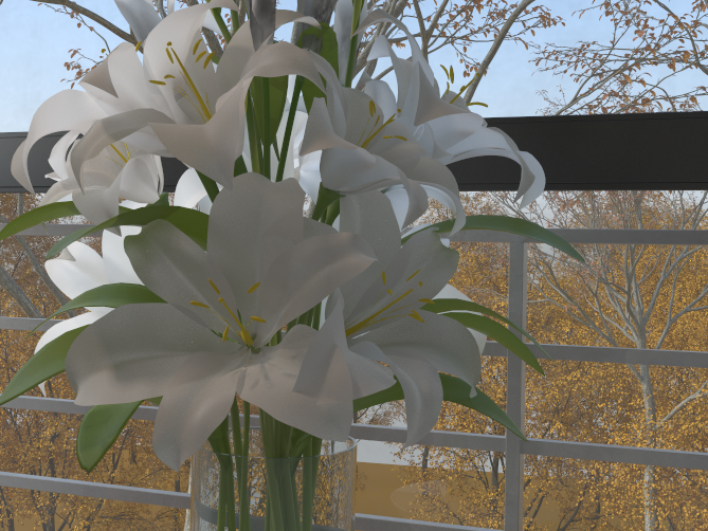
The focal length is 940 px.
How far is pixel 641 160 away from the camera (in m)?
1.14

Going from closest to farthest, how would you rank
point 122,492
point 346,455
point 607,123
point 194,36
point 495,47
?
point 194,36, point 346,455, point 607,123, point 122,492, point 495,47

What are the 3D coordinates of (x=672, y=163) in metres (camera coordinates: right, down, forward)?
(0.38, -0.12, 1.13)

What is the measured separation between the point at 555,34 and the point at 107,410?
8.89 feet

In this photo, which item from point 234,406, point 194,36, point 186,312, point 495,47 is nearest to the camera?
point 186,312

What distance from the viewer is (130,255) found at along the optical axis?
25.8 inches

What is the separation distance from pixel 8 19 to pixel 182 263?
3540mm

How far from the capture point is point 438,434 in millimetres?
4907

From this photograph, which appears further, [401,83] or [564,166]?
[564,166]

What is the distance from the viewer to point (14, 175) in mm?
670

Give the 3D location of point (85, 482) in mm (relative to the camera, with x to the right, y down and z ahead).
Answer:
(-1536, 1241, 5372)

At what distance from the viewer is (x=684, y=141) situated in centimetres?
112

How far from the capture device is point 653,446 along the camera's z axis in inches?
1237

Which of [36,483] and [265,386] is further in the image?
[36,483]

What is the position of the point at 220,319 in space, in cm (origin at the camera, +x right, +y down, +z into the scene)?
(-10, 4, 69)

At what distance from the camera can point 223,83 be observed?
0.73 m

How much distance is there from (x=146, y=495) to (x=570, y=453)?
248 centimetres

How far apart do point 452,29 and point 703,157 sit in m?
2.26

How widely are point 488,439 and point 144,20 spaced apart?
4244mm

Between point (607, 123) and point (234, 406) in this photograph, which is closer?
point (234, 406)

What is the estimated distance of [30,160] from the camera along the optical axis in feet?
4.67

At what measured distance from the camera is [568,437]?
48.3m

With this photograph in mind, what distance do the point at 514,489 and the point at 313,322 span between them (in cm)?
418
